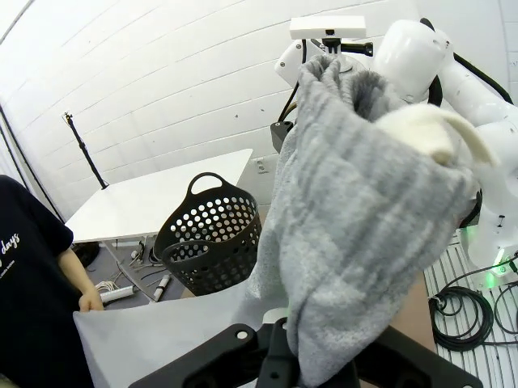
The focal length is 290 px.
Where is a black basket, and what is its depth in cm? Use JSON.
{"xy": [218, 213], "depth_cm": 72.4}
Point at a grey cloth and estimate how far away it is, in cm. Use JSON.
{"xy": [360, 218], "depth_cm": 6.4}
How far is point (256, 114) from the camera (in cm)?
168.7
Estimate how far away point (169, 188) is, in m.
1.331
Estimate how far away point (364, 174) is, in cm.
6.3
